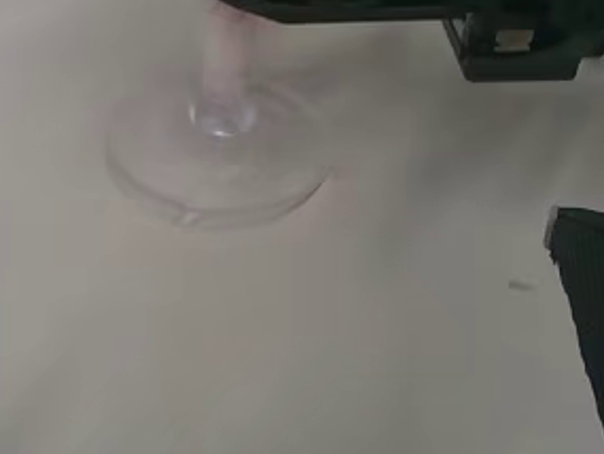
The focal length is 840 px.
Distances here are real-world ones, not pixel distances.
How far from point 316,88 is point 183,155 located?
5.2cm

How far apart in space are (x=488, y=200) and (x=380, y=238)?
35 millimetres

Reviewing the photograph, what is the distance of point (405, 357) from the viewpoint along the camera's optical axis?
0.20m

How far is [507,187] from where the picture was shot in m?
0.24

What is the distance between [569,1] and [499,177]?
79mm

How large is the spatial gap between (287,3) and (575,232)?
0.359 feet

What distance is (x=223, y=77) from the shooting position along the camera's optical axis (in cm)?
23.8

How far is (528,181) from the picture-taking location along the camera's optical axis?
0.25m

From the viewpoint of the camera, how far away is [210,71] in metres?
0.24

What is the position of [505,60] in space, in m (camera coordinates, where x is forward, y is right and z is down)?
(0.203, 0.048, -0.040)

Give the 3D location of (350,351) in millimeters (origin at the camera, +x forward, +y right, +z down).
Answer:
(203, 11, 29)

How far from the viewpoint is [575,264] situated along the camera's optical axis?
0.10 meters

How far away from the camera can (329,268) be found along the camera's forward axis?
8.64 inches

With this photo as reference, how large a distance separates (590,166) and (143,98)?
0.439 feet

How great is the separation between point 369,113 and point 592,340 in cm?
16.9

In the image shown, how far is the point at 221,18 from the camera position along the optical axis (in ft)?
0.72

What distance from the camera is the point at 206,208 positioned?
0.23m

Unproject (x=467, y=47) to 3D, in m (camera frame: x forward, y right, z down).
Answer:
(0.203, 0.039, -0.043)
